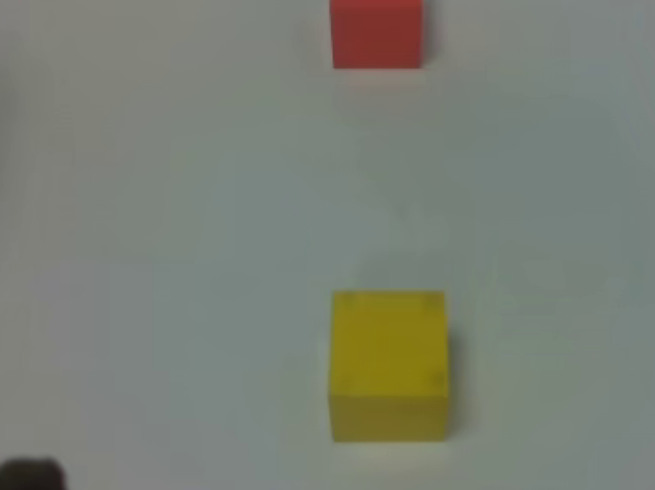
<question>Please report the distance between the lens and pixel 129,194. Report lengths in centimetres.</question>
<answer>43.7 cm or so.</answer>
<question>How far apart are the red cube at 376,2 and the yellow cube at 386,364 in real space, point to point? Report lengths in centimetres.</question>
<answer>I get 16.8 cm.</answer>
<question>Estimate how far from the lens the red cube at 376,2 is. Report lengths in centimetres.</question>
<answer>Estimated at 43.8 cm.</answer>
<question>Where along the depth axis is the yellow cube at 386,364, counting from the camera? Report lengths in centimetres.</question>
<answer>Its depth is about 34.6 cm.</answer>
